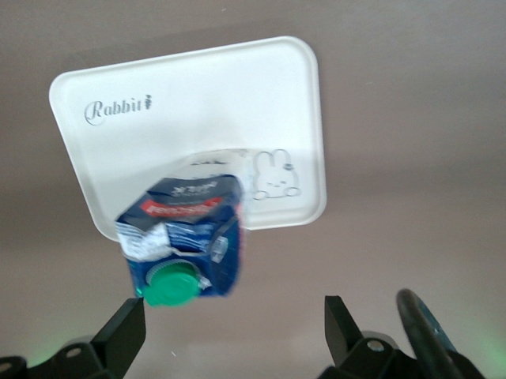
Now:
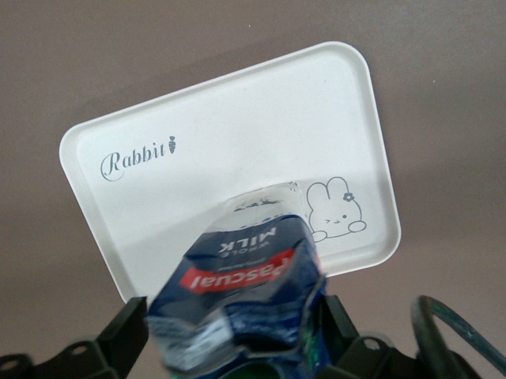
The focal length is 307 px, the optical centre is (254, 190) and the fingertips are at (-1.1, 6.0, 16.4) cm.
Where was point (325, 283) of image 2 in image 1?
[238, 222]
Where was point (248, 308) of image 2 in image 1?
[180, 225]
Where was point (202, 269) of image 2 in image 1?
[157, 202]
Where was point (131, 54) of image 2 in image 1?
[119, 17]
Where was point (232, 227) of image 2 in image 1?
[186, 177]
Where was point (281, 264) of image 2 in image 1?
[211, 205]
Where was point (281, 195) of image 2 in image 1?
[230, 158]
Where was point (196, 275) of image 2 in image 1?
[152, 204]
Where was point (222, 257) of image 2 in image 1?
[173, 196]
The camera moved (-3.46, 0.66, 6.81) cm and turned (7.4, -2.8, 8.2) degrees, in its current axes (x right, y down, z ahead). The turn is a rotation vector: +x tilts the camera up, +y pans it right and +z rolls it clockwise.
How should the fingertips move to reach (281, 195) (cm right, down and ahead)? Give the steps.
Same point in image 1: (230, 158)
Lens distortion: small
Without the rotation = (230, 158) rotated by (-7.4, 2.8, -8.2) degrees = (244, 200)
Shift in x = 244 - 281 = -37 px
Pixels from centre = 244 - 254 = -10 px
Depth = (focal length × move right - pixels from centre × move ahead) / shift = (307 × (-3.46) - (-10) × 6.81) / (-37) = (-1062.22 - (-68.1)) / (-37) = -994.12 / (-37) = 26.9 cm
Right of the camera = (x - centre x) × depth / focal length = (281 - 254) × 26.9 / 307 = 2.4 cm
Down from the camera = (y - centre y) × depth / focal length = (195 - 190) × 26.9 / 307 = 0.4 cm
From the fingertips = (right, down, depth) - fingertips = (2.4, 0.4, 26.9) - (-1.1, 6.0, 16.4) = (3.5, -5.6, 10.5) cm
Would closing now pinch that exact spot? no
